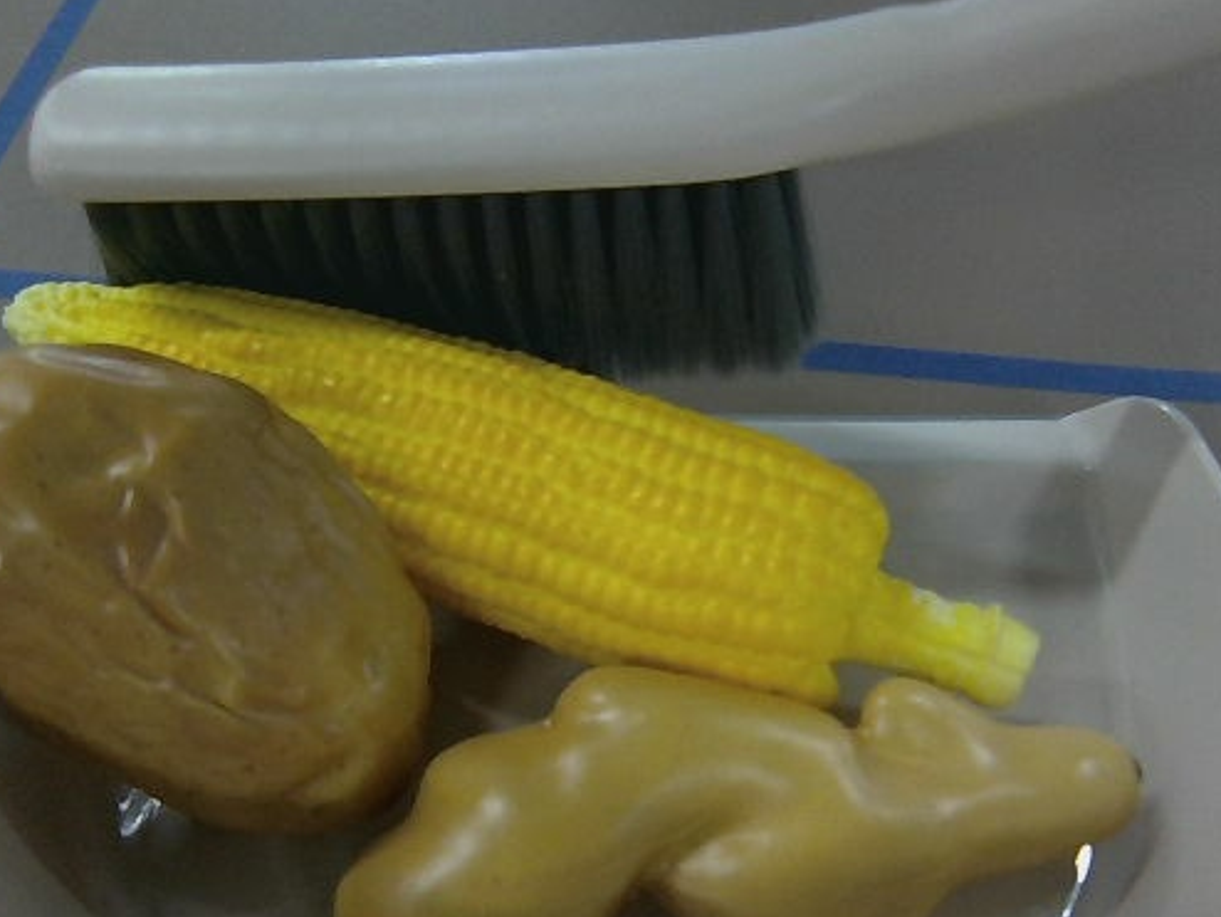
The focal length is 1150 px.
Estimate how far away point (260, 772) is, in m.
0.17
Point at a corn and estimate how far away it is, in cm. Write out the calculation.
Pixel: (609, 522)
Edge pixels: (476, 616), (559, 367)
Size in the image = √((559 - 476)² + (616 - 367)²) = 262 px
True size ≈ 4.5 cm
Distance from the camera = focal length · true size / size in the image = 1150 · 4.5 / 262 = 19.8 cm
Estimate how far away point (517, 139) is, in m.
0.18
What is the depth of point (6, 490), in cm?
15.3
